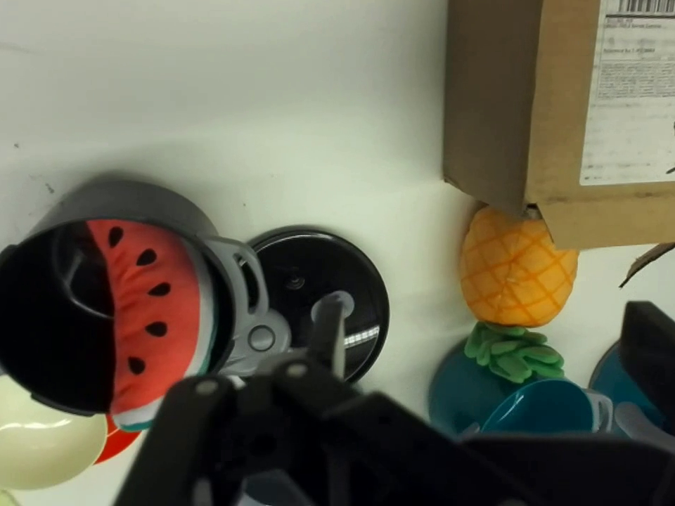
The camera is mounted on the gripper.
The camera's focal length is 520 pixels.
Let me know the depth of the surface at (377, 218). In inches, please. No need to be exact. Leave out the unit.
15
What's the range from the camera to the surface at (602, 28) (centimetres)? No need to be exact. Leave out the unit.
24
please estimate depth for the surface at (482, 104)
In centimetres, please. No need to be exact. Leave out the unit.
30
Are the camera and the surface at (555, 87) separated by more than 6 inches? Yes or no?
Yes
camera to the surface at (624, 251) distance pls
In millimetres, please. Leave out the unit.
445
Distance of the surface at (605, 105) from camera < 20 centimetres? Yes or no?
No
